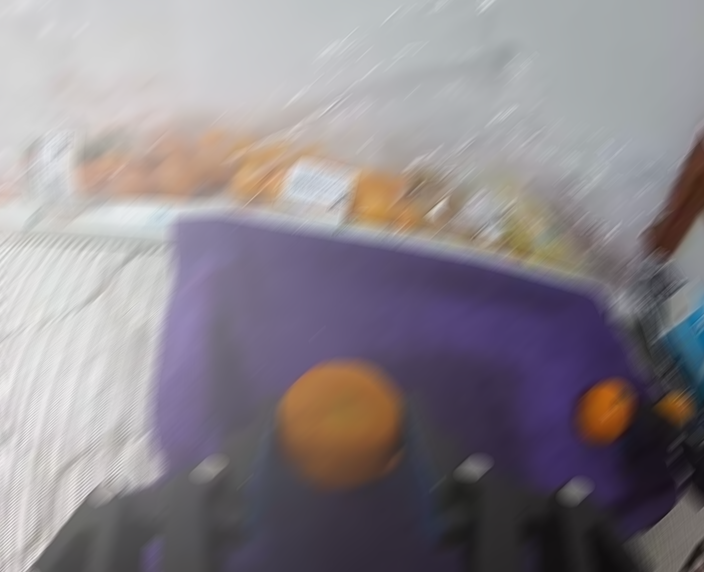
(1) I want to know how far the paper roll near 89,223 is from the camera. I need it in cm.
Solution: roughly 19.8cm
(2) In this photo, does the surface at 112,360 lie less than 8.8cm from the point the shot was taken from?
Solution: no
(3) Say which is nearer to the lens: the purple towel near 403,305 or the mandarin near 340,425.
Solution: the mandarin
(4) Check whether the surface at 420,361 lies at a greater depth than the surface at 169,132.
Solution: no
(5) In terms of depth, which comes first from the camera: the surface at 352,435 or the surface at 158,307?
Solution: the surface at 352,435
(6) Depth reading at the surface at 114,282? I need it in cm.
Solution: roughly 19.8cm
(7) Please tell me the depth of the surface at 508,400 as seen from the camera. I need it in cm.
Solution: roughly 20.6cm
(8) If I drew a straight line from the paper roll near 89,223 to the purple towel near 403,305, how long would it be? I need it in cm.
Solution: roughly 23.3cm
